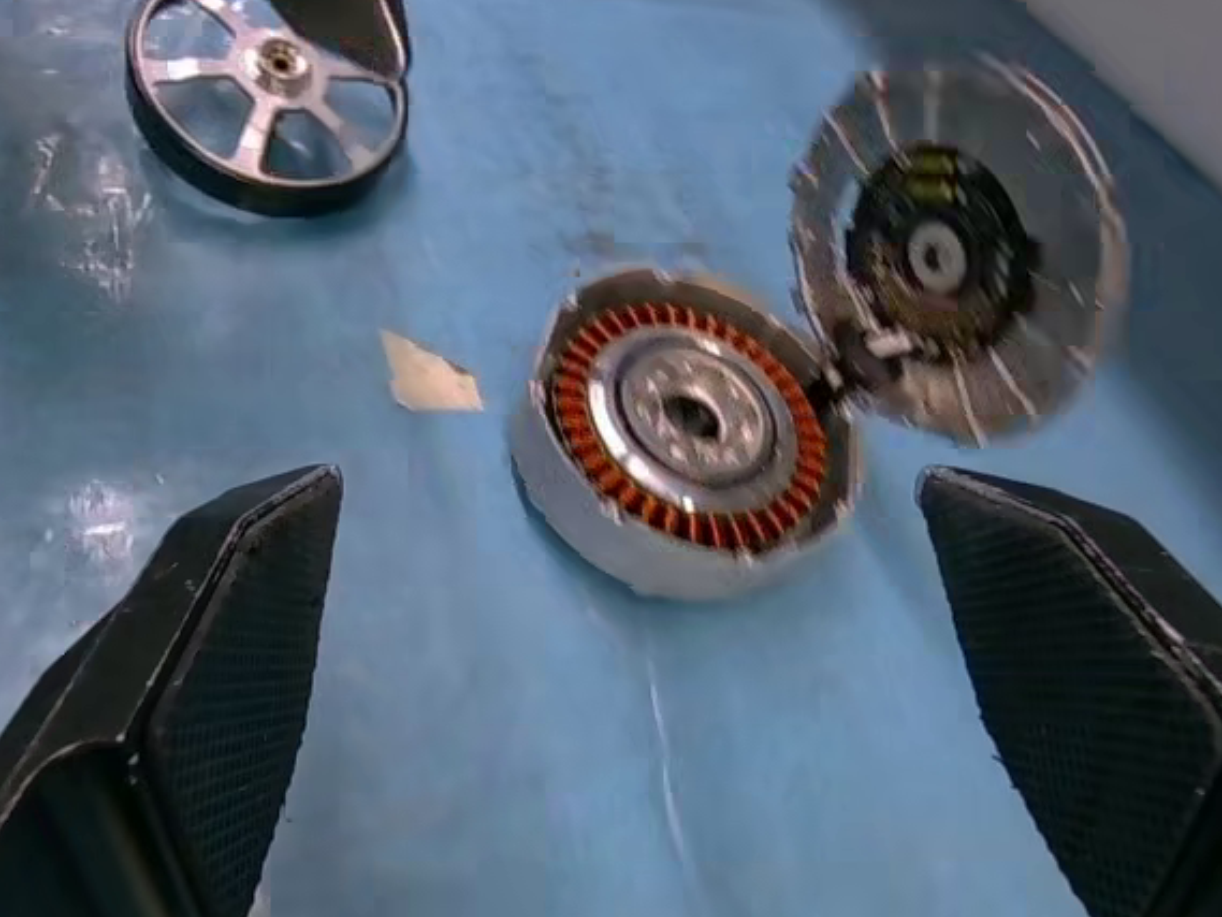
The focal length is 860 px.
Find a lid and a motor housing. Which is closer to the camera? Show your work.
Lid: at (954, 254), depth ≈ 20.1 cm
Motor housing: at (694, 432), depth ≈ 22.3 cm
Compare the depths: 20.1 < 22.3
Closer to the camera: lid
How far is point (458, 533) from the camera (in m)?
0.221
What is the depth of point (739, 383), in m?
0.236
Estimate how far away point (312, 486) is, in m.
0.095
